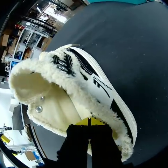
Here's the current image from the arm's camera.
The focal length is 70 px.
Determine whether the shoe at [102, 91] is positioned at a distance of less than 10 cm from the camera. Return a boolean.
true
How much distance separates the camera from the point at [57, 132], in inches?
3.1
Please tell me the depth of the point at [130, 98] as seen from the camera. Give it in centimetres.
9.4
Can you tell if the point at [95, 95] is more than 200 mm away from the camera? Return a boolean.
false
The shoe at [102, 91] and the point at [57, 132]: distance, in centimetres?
8.0
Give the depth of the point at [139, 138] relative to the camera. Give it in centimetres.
6.7
